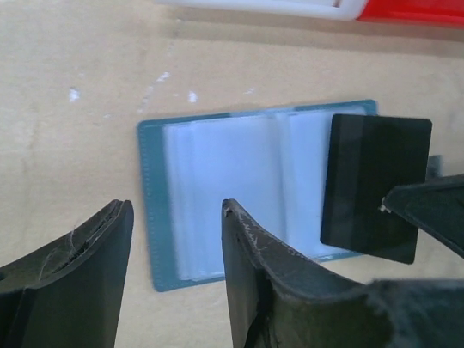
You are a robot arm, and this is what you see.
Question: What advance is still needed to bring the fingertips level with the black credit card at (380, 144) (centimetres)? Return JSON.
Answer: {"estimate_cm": 6.4}

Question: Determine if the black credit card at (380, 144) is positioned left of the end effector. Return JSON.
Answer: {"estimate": false}

